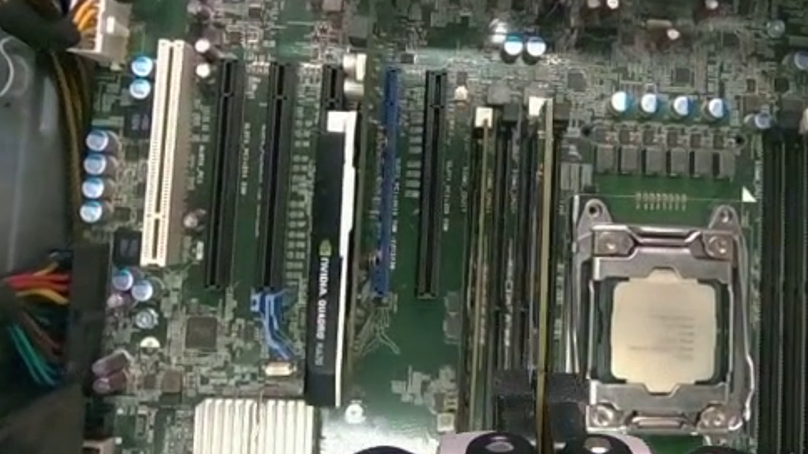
Operator: How wide is the CPU socket, for grasping purposes?
Robot: Probably around 2.8 inches.
Operator: Estimate the distance from the camera to the CPU socket.
Robot: 10.5 inches or so.
